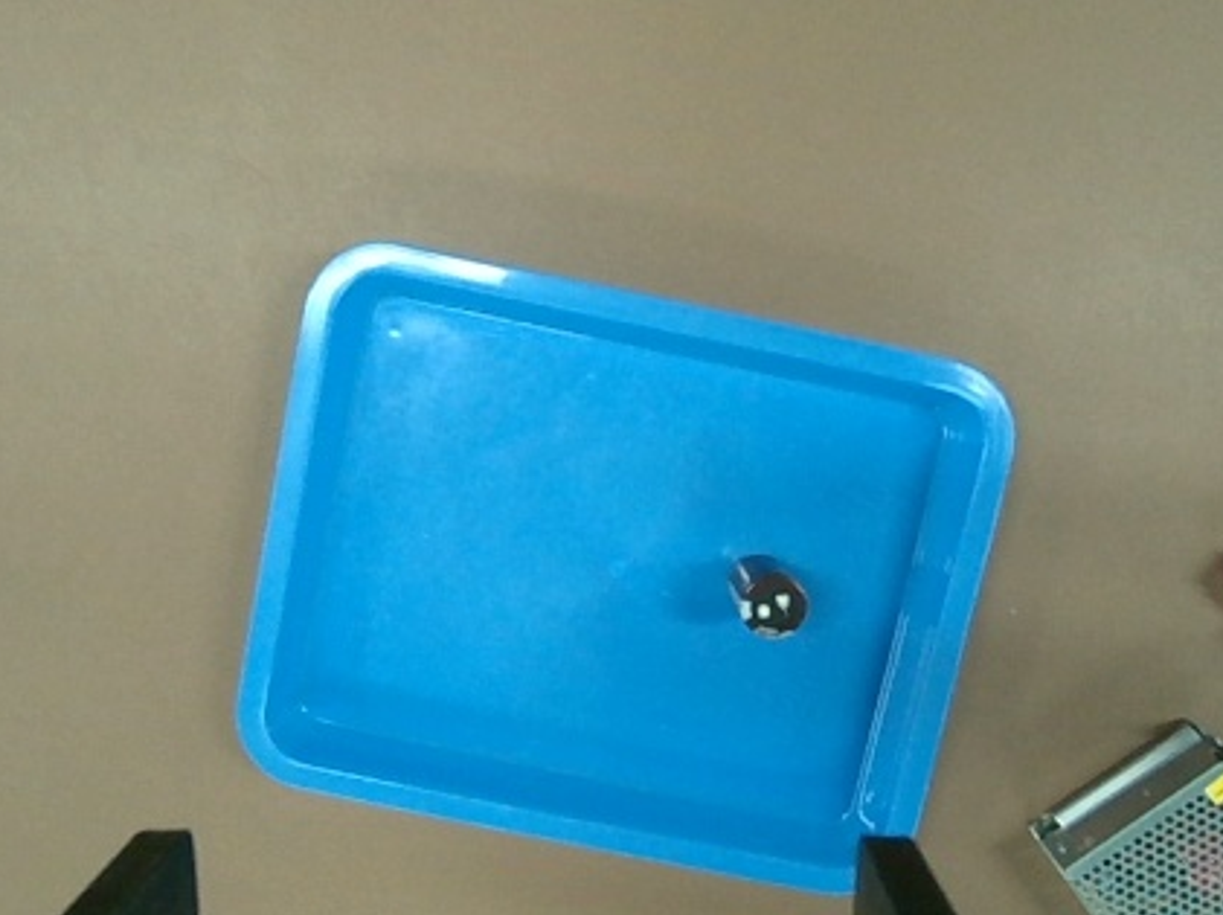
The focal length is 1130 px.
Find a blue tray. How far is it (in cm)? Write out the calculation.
Location: (533, 463)
Endpoints: (273, 501), (962, 639)
Apparent size = √((962 − 273)² + (639 − 501)²) = 703 px
True size ≈ 33.3 cm
Distance from the camera = focal length × true size / apparent size = 1130 × 33.3 / 703 = 53.5 cm
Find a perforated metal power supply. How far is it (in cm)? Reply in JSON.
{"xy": [1172, 846], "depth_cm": 54.2}
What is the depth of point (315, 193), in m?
0.537
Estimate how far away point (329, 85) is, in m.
0.531
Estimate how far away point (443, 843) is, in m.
0.577
